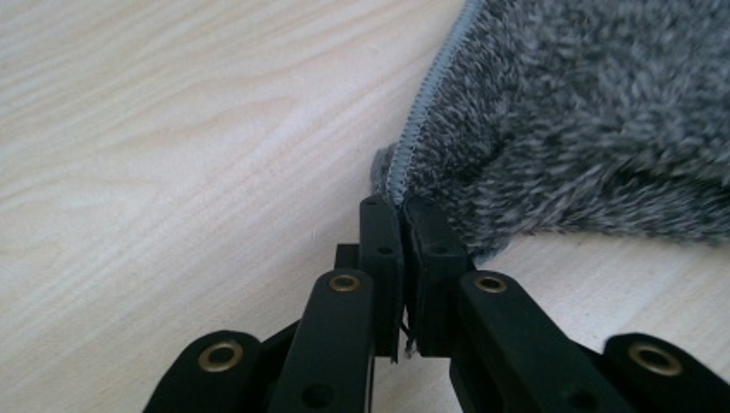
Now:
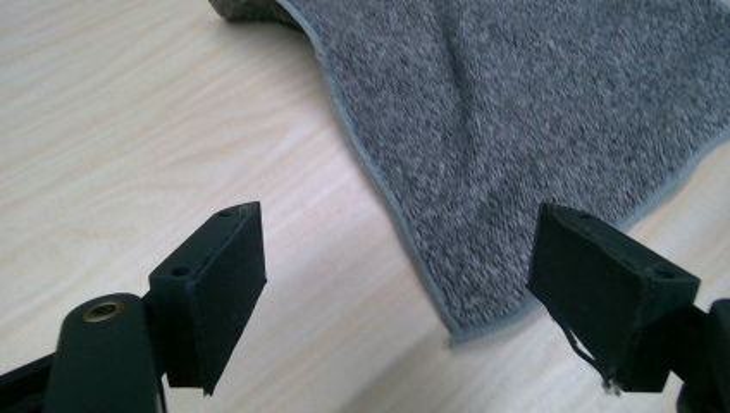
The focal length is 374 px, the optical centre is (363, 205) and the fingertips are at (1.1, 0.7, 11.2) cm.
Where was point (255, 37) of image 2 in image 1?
out of view
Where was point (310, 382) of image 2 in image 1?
out of view
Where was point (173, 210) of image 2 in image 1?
[119, 221]
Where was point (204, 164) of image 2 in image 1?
[167, 150]
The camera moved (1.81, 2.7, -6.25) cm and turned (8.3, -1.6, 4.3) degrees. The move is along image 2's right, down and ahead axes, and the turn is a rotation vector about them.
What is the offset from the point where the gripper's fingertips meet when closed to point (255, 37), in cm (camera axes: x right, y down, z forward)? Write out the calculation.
In image 1: out of view, so can't triangulate
Estimated depth ≈ 24.7 cm
Right of the camera = (x - centre x) * depth / focal length = (255 - 363) * 24.7 / 374 = -7.1 cm
Down from the camera = (y - centre y) * depth / focal length = (37 - 205) * 24.7 / 374 = -11.1 cm
Offset = (right, down, depth) - fingertips = (-7.1, -11.1, 24.7) - (1.1, 0.7, 11.2) = (-8.2, -11.8, 13.5) cm
Between the fingers? no
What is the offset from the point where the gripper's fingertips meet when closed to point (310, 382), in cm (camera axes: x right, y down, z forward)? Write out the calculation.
In image 1: out of view, so can't triangulate
Estimated depth ≈ 15.0 cm
Right of the camera = (x - centre x) * depth / focal length = (310 - 363) * 15.0 / 374 = -2.1 cm
Down from the camera = (y - centre y) * depth / focal length = (382 - 205) * 15.0 / 374 = 7.1 cm
Offset = (right, down, depth) - fingertips = (-2.1, 7.1, 15.0) - (1.1, 0.7, 11.2) = (-3.2, 6.4, 3.8) cm
Between the fingers? no
